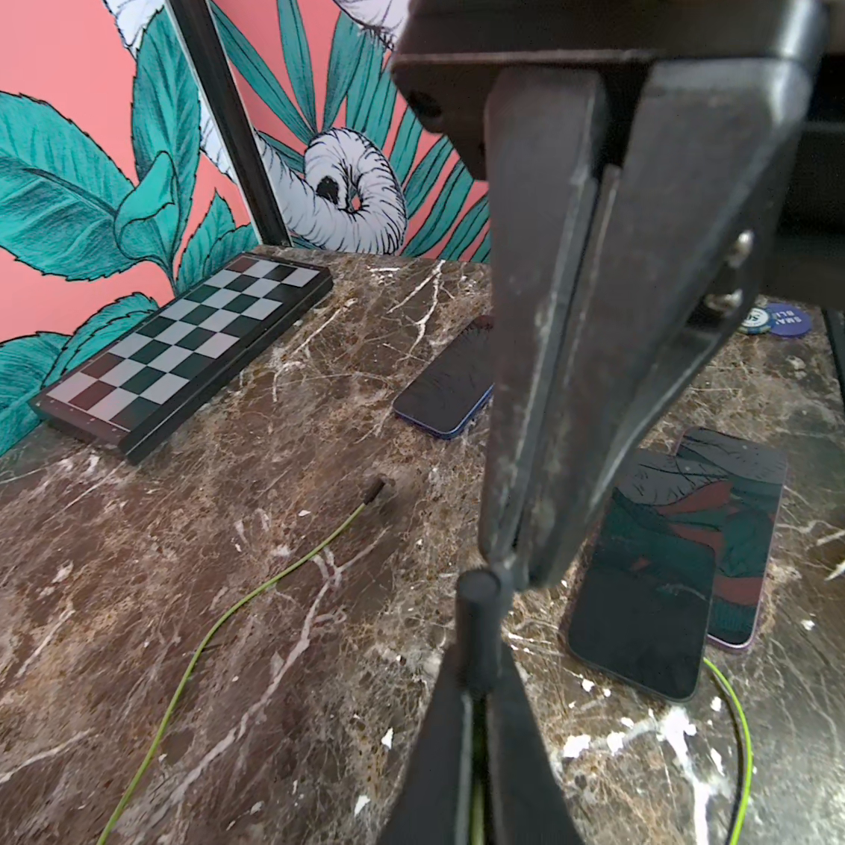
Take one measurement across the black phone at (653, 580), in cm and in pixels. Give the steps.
Physical size ≈ 14.7 cm
Endpoints: (624, 680), (687, 469)
Apparent size = √((687 − 624)² + (680 − 469)²) = 220 px
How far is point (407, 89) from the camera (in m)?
0.10
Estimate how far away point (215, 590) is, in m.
0.35
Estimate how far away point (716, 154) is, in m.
0.07
